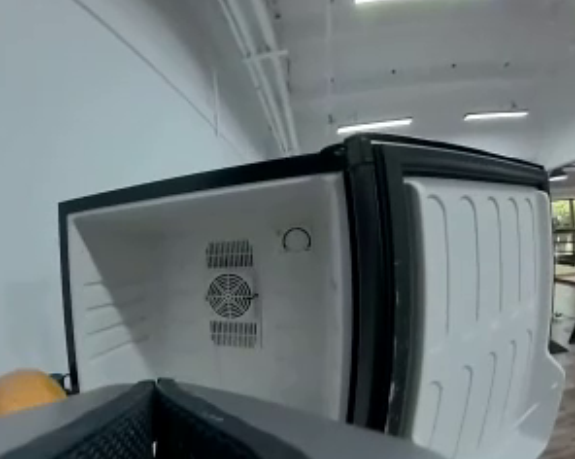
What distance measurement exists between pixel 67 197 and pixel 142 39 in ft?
3.192

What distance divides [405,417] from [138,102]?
1.317 m

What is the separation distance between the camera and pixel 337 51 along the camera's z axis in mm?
3317

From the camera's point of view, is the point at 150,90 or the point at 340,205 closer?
the point at 340,205

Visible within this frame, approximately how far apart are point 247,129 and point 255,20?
156.2cm

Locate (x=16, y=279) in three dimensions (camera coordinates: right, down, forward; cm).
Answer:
(-59.9, 12.1, 46.5)

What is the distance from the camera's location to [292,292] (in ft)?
1.608

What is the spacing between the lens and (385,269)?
0.240 m

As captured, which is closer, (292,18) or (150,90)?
(150,90)

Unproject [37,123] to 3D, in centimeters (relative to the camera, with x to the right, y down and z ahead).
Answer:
(-62.3, -29.6, 54.7)

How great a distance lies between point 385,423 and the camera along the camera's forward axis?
0.232 metres

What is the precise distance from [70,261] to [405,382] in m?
0.418

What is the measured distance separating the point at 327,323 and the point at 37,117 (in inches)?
32.84

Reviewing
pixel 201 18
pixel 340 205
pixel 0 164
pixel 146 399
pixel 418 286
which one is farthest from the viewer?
pixel 201 18

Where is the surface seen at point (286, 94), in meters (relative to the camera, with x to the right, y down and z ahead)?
(0.053, -1.369, 2.966)

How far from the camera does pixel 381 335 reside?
23.9cm

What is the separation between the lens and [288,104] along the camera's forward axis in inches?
125.45

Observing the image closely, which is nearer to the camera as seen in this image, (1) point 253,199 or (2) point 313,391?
(1) point 253,199

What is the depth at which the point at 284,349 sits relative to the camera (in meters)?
0.491

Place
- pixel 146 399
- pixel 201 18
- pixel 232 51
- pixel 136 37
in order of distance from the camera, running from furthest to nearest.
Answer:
pixel 232 51 > pixel 201 18 > pixel 136 37 > pixel 146 399

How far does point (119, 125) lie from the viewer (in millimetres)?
935

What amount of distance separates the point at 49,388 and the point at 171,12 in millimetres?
2084

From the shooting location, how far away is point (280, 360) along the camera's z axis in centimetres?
49.1
